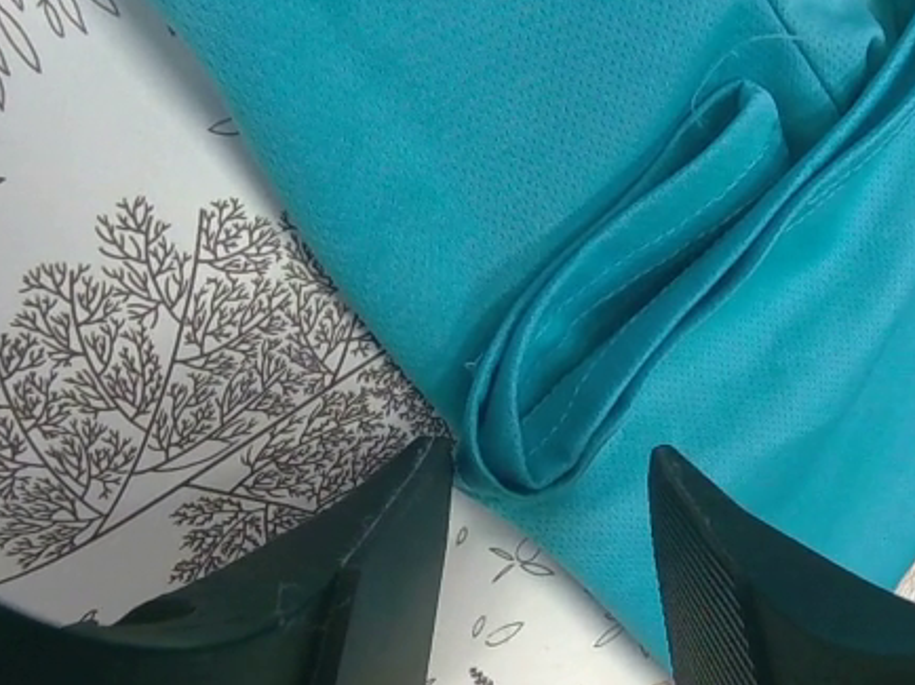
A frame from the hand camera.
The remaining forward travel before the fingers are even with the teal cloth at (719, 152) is 5 cm.
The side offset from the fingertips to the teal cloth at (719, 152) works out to 3 cm right.
